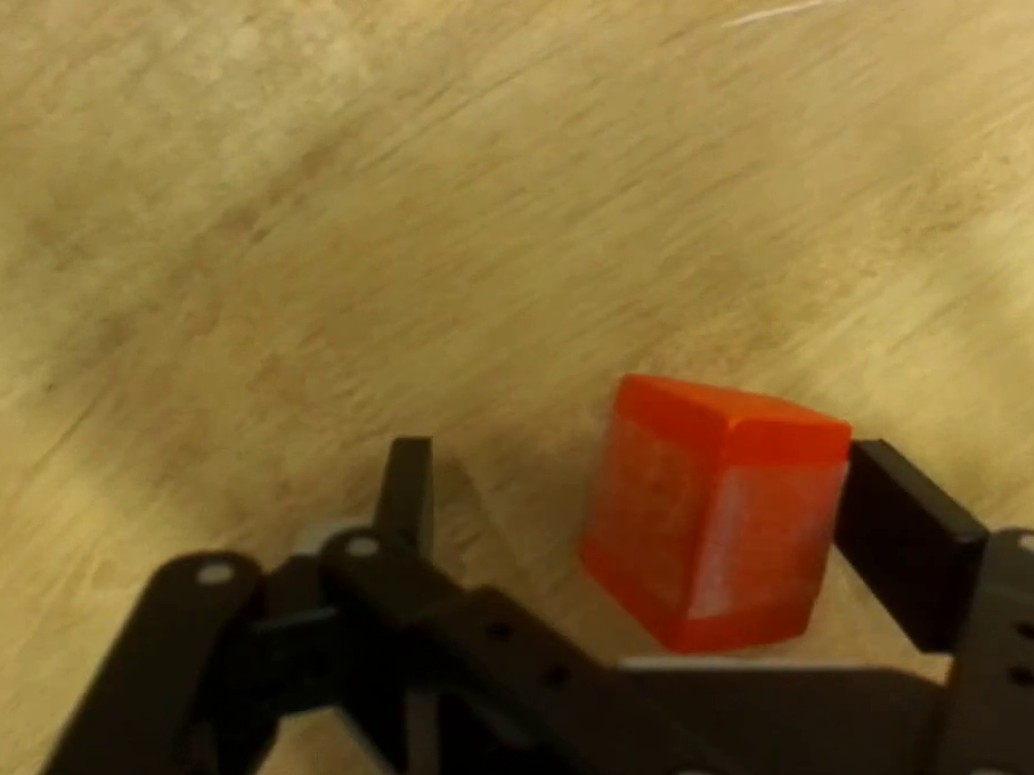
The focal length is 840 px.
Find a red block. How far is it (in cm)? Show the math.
Location: (722, 519)
Edge pixels: (592, 495), (829, 548)
Size in the image = sqrt((829 - 592)**2 + (548 - 495)**2) = 243 px
Real size ~ 4.3 cm
Distance = focal length * real size / size in the image = 840 * 4.3 / 243 = 14.9 cm
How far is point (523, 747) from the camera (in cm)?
7.9
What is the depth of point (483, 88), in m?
0.156
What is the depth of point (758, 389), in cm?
16.5
